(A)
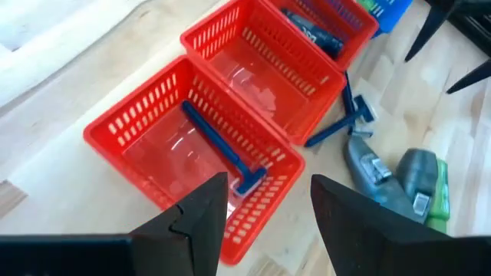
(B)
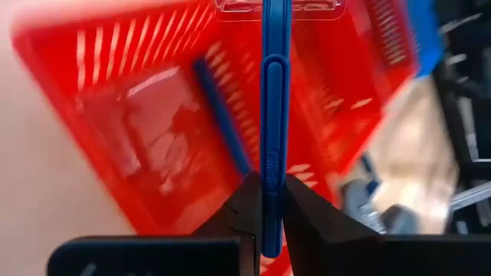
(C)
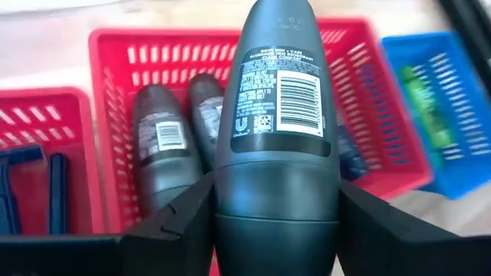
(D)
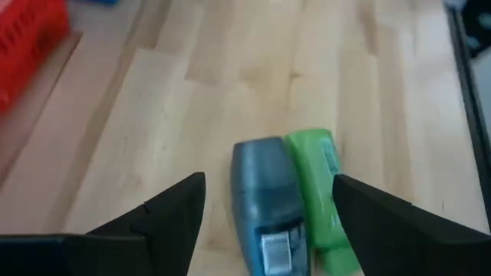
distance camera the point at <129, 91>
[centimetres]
22.0 centimeters

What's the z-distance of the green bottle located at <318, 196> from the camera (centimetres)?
17.8 centimeters

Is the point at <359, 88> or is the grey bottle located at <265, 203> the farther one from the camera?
The point at <359, 88>

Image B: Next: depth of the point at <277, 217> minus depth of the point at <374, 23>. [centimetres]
-20.4 centimeters

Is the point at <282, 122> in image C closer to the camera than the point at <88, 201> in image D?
Yep

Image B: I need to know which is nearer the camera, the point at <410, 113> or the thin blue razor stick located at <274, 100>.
The thin blue razor stick located at <274, 100>

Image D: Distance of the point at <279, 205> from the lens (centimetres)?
16.0 centimeters

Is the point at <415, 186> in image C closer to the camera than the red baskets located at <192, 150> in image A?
Yep

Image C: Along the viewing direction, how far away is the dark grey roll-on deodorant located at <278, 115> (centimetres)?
7.9 centimeters

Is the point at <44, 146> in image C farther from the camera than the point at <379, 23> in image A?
Nope

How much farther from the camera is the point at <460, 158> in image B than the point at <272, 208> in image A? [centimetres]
34.9 centimeters

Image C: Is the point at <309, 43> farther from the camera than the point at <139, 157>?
Nope

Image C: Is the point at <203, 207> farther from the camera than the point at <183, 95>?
Nope

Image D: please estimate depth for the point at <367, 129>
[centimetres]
25.5 centimeters

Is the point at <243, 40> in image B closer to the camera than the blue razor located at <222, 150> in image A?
Yep

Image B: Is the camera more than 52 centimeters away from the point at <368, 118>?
Nope

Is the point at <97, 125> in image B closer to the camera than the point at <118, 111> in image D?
Yep

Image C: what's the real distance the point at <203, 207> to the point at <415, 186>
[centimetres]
20.4 centimeters

